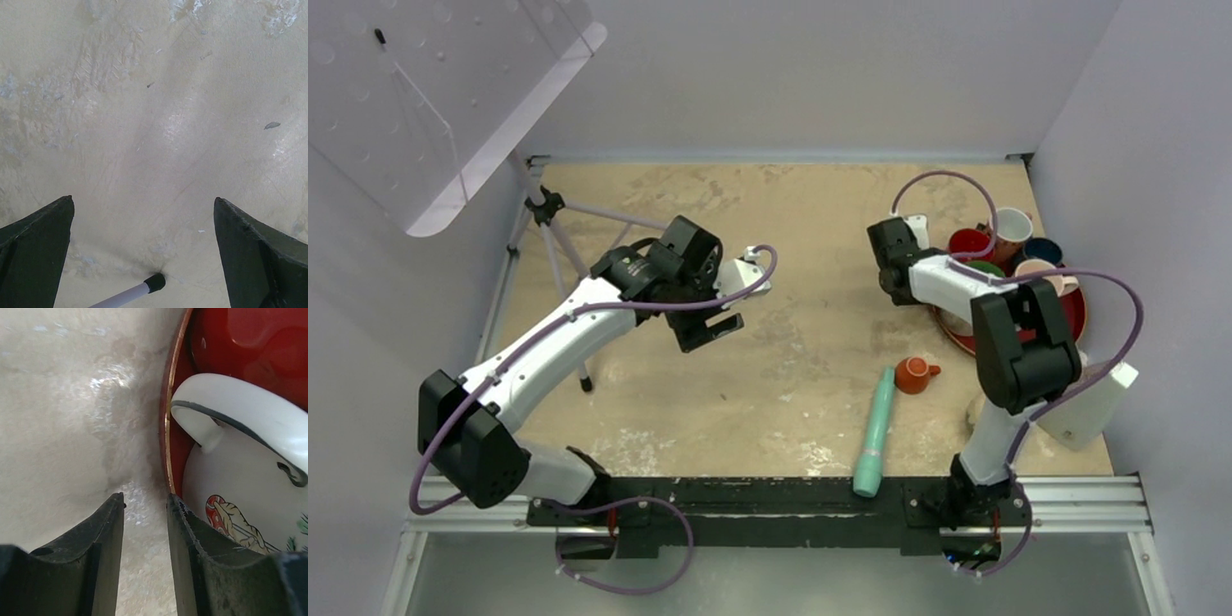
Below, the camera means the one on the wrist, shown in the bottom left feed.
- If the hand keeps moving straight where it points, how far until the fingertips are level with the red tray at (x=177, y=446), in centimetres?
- 4.5 centimetres more.
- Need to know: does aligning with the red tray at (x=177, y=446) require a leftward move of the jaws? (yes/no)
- no
